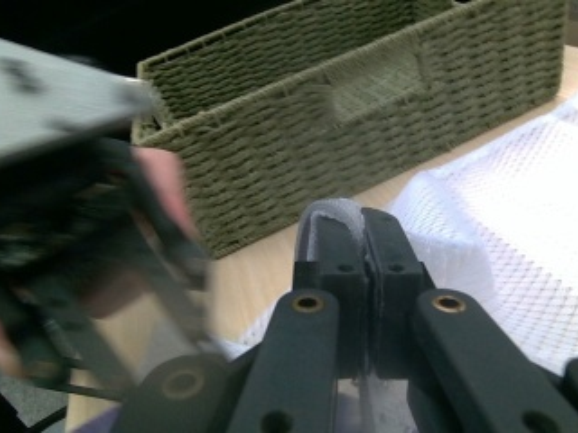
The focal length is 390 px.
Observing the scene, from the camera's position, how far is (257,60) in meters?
0.522

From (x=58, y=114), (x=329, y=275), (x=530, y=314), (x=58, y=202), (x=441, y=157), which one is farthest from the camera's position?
(x=441, y=157)

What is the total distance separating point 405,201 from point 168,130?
192 millimetres

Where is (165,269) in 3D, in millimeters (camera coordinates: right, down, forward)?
(-45, 20, 149)

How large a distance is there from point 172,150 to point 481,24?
0.873 feet

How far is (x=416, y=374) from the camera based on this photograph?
72 mm

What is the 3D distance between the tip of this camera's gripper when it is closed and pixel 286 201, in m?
0.233

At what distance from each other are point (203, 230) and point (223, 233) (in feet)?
0.056

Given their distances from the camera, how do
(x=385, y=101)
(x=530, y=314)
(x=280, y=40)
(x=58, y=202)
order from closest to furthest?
(x=58, y=202) → (x=530, y=314) → (x=385, y=101) → (x=280, y=40)

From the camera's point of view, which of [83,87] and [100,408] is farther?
[100,408]

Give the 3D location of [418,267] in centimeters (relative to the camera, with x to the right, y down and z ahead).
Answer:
(2.6, 1.0, 7.7)

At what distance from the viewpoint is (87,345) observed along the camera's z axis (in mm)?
133

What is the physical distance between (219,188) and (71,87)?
21.7cm

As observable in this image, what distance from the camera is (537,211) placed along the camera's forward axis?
272mm

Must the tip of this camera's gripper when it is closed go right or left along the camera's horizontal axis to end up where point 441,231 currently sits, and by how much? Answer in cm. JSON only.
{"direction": "right", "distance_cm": 9.6}

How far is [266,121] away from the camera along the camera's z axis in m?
0.304

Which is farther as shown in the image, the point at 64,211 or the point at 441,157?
the point at 441,157

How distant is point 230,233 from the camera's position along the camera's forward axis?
34.3 cm

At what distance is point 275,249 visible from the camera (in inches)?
13.33

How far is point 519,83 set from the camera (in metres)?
0.348

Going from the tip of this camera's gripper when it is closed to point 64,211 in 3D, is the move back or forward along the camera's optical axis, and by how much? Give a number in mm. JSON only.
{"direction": "forward", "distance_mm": 30}

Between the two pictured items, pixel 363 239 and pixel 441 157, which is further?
pixel 441 157

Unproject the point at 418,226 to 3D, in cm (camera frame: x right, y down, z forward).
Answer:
(10.0, 0.8, 29.7)

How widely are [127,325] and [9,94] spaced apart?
263 millimetres

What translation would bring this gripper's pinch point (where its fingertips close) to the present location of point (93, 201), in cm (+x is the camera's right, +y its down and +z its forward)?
(-8.7, -1.2, 3.3)

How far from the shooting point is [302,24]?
0.513 metres

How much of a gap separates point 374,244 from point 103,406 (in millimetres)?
267
